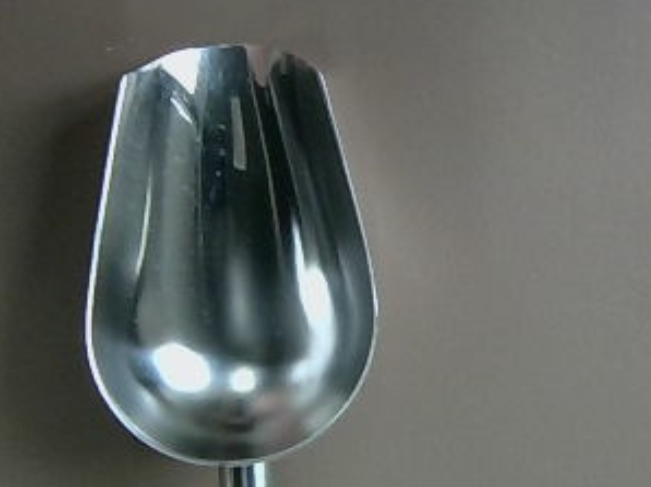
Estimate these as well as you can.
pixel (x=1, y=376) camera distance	40.3 cm
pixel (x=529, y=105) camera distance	37.9 cm
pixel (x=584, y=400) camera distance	39.0 cm
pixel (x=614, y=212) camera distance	38.1 cm
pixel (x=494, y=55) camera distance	37.8 cm
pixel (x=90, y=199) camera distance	39.3 cm
